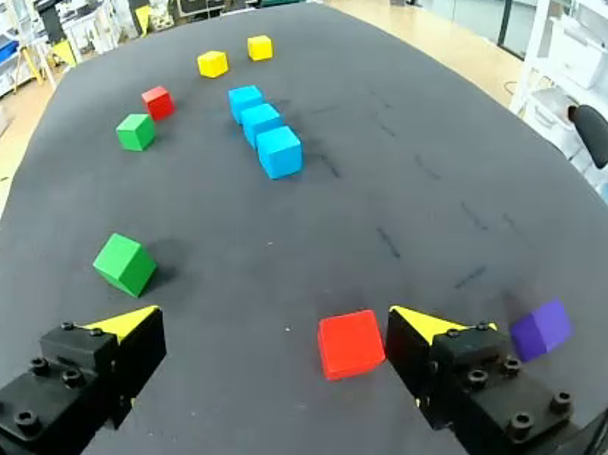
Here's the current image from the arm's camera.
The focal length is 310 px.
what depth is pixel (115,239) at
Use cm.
around 19.3 cm
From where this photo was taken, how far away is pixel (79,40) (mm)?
around 2264 mm
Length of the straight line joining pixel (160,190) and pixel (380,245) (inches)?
around 7.7 in
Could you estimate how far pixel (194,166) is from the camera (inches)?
around 11.0 in
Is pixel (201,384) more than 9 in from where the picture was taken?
no
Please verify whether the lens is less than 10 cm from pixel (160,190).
no
